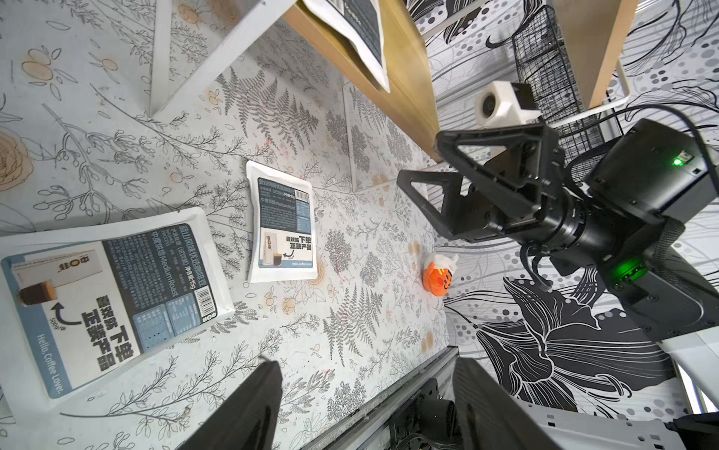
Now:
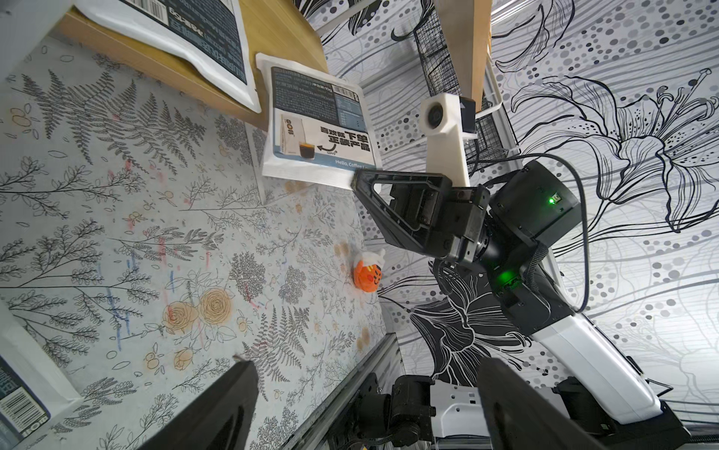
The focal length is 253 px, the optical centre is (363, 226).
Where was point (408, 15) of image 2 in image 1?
[507, 21]
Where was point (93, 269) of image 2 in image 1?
[241, 216]
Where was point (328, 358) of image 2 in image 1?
[395, 348]
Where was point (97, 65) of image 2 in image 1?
[257, 65]
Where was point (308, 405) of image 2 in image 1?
[375, 386]
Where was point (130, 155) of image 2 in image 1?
[270, 134]
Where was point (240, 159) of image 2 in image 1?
[340, 150]
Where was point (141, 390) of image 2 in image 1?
[261, 320]
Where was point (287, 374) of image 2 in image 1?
[360, 349]
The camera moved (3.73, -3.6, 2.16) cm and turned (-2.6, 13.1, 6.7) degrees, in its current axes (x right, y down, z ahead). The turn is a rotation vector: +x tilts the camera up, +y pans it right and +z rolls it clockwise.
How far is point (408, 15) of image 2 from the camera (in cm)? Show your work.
Same point in image 1: (507, 21)
Lens distortion: small, but non-square pixels can throw off triangulation
Depth ≈ 65.5 cm
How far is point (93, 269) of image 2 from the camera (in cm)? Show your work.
Same point in image 1: (241, 216)
Lens distortion: small
Without the rotation = (241, 216) rotated by (2.6, -13.1, -6.7) degrees = (158, 222)
Shift in x = 158 - 93 = 65 px
Pixels from centre = 158 - 363 = -205 px
Depth = (focal length · move right - pixels from centre · move ahead) / shift = (253 · 3.73 - (-205) · 2.16) / 65 = (943.69 - (-442.8)) / 65 = 1386.49 / 65 = 21.3 cm
